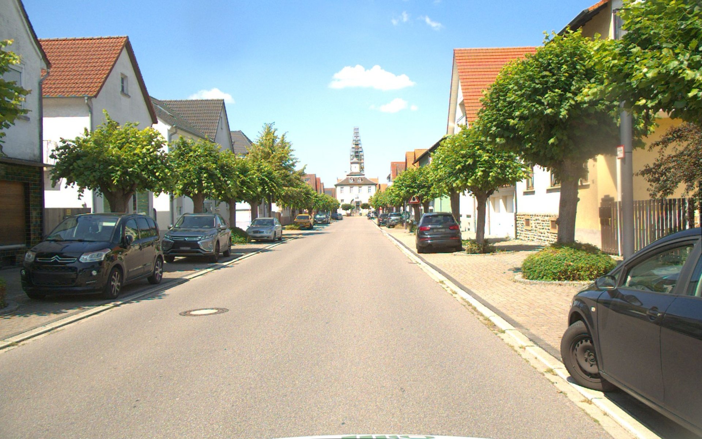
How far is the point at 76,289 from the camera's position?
35.7ft

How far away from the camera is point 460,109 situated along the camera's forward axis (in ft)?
148

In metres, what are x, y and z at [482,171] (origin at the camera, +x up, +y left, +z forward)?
(1.49, -4.39, 20.70)

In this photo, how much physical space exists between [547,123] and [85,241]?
381 inches

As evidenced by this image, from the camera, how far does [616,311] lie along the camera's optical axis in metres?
4.77

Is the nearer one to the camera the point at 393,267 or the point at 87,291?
the point at 87,291

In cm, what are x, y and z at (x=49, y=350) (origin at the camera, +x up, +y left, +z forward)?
(-158, 378, 727)

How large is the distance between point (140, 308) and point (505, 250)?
1475 cm

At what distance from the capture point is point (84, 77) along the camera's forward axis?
23883 mm

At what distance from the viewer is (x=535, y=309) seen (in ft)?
31.0

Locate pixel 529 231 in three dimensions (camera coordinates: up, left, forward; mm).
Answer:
(-657, -7992, 27354)

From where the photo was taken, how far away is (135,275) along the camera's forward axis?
41.4 feet

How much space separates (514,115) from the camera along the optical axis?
41.8ft

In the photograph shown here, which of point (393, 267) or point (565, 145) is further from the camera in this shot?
point (393, 267)

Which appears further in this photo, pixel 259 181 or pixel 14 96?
pixel 259 181

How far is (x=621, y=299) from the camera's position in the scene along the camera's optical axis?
462cm

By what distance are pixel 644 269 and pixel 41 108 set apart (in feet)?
77.0

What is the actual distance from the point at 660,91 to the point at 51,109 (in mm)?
22171

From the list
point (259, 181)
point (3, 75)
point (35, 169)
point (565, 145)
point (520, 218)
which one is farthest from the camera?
point (259, 181)

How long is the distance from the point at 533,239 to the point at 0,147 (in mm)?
21291

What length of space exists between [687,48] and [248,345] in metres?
5.46

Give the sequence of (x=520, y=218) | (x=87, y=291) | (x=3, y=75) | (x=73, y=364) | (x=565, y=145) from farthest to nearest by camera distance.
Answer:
(x=520, y=218), (x=565, y=145), (x=87, y=291), (x=3, y=75), (x=73, y=364)

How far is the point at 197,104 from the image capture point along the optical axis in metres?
43.2
